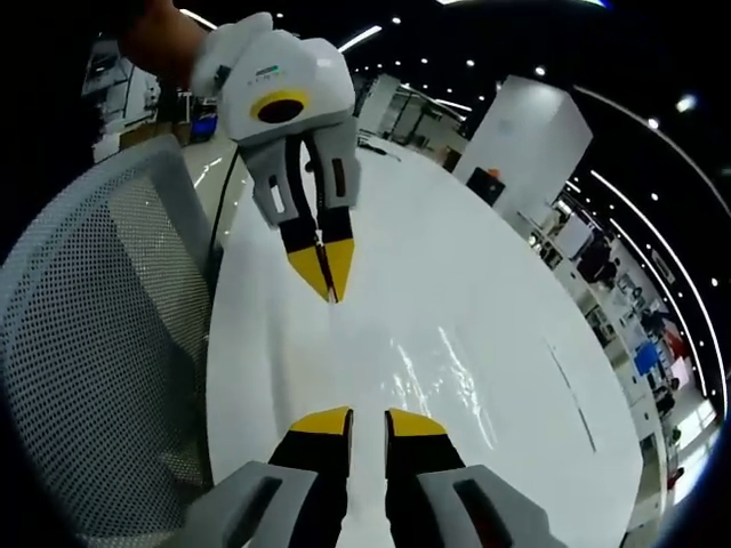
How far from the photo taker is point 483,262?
0.538 m

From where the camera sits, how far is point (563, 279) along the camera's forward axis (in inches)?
61.03

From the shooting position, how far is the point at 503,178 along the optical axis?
6.383 feet

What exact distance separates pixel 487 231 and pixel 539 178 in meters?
1.851

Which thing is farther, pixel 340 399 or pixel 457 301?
pixel 457 301

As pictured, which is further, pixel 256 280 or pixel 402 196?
pixel 402 196

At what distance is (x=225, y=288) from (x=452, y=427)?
275mm

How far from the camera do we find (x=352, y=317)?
262mm

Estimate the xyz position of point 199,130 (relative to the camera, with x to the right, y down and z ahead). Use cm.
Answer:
(-222.5, -214.3, 208.9)

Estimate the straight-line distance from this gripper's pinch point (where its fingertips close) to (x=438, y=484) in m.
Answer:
0.079

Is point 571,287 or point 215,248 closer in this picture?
point 215,248

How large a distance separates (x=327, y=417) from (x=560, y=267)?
2.265 metres

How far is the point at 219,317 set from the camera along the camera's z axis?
0.196m

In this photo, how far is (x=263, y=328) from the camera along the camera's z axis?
0.691 ft

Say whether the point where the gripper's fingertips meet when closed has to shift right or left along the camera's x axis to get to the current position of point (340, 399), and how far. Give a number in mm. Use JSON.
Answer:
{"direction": "left", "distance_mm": 33}

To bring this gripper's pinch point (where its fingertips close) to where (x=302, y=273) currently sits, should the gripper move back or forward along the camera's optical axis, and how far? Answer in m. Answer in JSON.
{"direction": "forward", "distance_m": 0.042}

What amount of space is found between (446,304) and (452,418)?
0.177m

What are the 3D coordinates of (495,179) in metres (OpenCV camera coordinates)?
(1.258, -1.089, 1.933)

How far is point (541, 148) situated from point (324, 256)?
2.634 meters

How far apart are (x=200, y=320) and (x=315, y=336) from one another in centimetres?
12.3

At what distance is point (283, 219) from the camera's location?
154 mm

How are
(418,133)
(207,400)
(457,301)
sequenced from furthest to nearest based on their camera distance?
(418,133)
(457,301)
(207,400)

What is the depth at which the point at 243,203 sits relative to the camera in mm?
332

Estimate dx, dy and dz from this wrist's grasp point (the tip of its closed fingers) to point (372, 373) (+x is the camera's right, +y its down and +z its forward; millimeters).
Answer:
(-5, 24, 96)

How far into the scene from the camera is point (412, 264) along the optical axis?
39.0 centimetres

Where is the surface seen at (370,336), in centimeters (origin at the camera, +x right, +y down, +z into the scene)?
(0.5, 4.8, 25.4)

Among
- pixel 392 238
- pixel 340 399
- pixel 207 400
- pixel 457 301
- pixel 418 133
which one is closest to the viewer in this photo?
pixel 207 400
